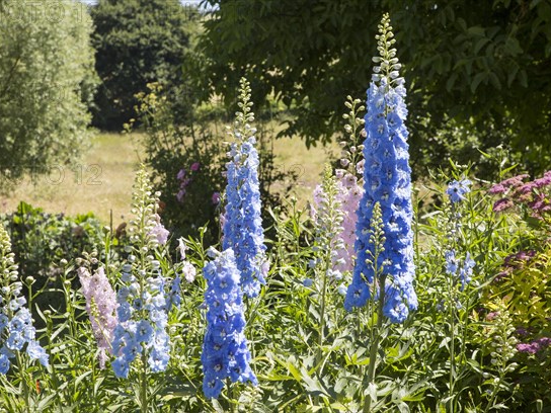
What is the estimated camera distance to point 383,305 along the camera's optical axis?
3.09 metres

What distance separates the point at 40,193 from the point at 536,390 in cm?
1984

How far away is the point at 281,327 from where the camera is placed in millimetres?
4219

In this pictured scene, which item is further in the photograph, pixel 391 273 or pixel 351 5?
pixel 351 5

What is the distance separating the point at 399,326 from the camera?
4067 millimetres

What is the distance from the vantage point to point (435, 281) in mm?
4297

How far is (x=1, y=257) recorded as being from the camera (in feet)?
10.2

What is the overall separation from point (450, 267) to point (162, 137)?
351 inches

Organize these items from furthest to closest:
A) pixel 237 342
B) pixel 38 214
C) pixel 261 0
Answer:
pixel 38 214
pixel 261 0
pixel 237 342

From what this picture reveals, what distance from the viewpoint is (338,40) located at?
9323mm

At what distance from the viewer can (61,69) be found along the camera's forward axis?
24.2 meters

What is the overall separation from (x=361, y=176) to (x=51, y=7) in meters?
21.0

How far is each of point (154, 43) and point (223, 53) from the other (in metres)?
34.1

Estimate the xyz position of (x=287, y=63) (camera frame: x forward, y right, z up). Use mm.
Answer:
(9182, 137, 1683)

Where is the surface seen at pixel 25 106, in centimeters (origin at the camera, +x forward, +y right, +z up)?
(2288, -734, 293)

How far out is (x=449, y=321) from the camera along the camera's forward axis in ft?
13.0

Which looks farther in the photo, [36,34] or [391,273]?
[36,34]

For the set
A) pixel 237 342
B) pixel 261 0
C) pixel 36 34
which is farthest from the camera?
pixel 36 34

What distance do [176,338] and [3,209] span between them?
1201 centimetres

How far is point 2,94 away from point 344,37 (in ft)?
55.5

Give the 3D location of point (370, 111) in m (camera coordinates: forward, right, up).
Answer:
(3.02, 0.37, 0.37)

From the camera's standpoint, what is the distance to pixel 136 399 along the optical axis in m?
3.26

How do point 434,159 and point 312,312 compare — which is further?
point 434,159
